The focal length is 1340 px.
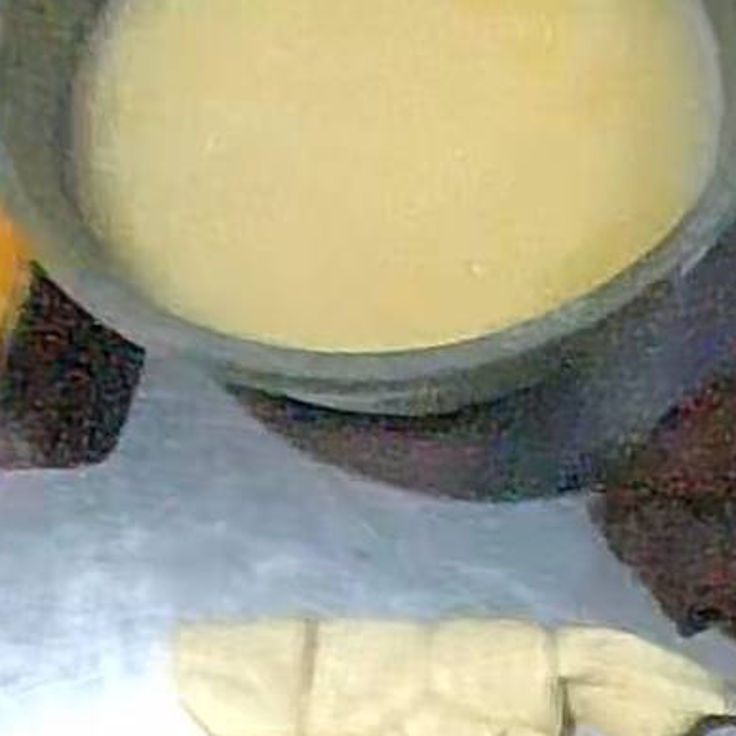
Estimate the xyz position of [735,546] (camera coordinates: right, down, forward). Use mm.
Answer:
(137, 66, 487)

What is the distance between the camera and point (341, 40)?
583 millimetres

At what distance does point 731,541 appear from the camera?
48.7cm

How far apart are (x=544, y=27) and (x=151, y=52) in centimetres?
16.4

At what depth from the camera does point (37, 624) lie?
54.6cm

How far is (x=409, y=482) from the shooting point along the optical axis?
1.761 feet

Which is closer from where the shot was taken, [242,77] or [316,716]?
[316,716]

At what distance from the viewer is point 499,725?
1.551 ft

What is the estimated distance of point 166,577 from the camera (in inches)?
21.31

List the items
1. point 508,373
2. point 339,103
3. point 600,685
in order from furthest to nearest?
point 339,103
point 508,373
point 600,685

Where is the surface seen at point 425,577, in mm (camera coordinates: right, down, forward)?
(23, 84, 534)

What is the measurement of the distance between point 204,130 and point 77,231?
7.2 cm

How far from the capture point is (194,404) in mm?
534

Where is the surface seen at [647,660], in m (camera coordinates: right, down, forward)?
(0.102, 0.106, 0.474)

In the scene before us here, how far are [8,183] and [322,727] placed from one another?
232 mm

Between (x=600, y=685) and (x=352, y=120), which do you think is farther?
(x=352, y=120)

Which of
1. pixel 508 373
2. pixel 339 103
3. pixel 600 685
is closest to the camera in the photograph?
pixel 600 685

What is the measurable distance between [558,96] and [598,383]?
135 mm

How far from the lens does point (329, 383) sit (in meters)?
0.533

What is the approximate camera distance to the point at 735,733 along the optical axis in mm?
479

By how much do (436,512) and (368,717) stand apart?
8.9 centimetres

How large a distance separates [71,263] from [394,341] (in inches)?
4.90

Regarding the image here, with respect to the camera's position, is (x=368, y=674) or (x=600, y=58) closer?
(x=368, y=674)
